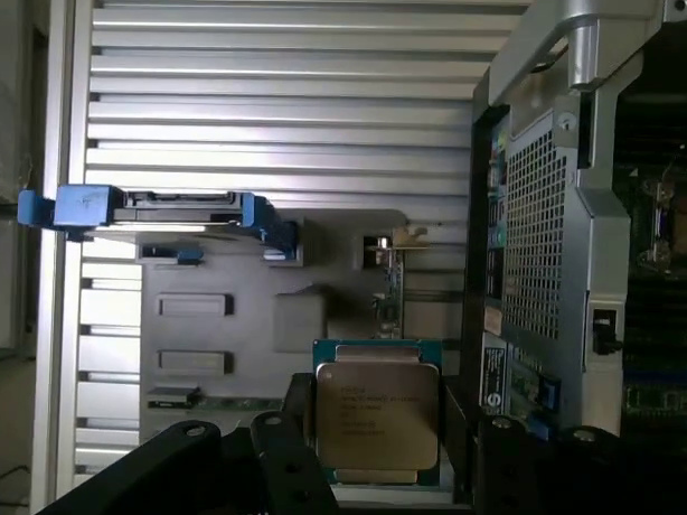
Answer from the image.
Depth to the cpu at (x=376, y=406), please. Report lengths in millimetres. Roughly 134mm.
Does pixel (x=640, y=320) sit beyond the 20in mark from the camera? No.
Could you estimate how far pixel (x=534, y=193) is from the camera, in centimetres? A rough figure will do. Roughly 26cm.
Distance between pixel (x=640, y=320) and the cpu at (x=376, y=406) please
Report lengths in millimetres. Roughly 297mm.
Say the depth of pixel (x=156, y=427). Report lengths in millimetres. Roughly 355mm.
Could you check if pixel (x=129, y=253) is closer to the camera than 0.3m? No.
